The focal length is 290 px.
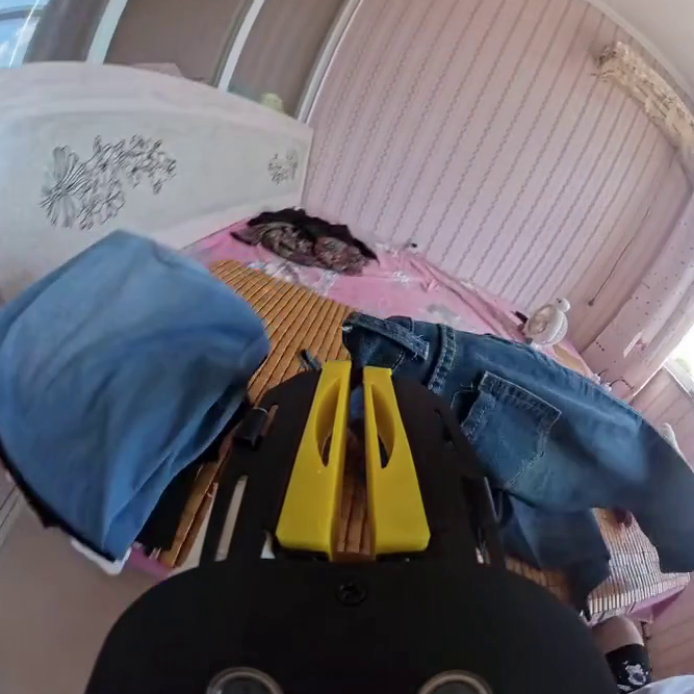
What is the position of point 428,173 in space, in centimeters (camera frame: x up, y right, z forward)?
(112.2, 50.7, 165.6)

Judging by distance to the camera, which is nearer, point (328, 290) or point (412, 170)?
point (328, 290)

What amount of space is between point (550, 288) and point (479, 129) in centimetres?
124.7

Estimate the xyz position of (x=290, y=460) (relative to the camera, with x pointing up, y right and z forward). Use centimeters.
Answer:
(-3.1, -1.6, 7.6)

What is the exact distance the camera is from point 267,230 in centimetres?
115.4

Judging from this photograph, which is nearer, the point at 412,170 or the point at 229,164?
the point at 229,164

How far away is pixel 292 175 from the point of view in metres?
1.547

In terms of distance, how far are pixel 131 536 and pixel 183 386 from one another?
133mm

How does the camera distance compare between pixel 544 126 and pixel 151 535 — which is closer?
pixel 151 535

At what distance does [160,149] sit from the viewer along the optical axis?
0.573 meters

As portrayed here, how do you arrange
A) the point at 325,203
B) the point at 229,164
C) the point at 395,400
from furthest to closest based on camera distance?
the point at 325,203, the point at 229,164, the point at 395,400

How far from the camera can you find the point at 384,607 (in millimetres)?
40

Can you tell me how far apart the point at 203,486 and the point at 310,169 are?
1986 mm

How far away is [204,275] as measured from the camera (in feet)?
0.965

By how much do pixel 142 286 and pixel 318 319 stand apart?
60.0 centimetres

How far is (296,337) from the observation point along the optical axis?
2.401ft

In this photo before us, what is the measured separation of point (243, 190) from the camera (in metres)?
1.115

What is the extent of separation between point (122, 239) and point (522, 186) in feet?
6.934

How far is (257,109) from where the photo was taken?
36.39 inches

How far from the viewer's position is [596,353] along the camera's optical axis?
1.865m

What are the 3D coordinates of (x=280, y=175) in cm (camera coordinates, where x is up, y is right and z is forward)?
(91.1, -36.0, 139.4)

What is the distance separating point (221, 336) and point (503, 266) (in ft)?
6.888

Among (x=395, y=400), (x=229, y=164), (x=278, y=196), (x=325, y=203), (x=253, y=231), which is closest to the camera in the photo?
(x=395, y=400)
